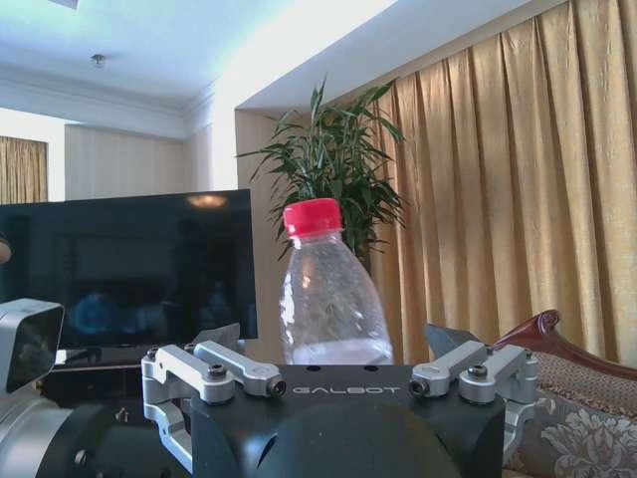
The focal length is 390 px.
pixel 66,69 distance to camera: 2.49m.
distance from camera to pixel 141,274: 2.37m.
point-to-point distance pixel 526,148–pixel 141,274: 2.31m.
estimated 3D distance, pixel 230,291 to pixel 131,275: 0.60m.
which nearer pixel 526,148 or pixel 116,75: Pixel 526,148.
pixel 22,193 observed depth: 2.86m.
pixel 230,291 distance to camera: 2.44m.
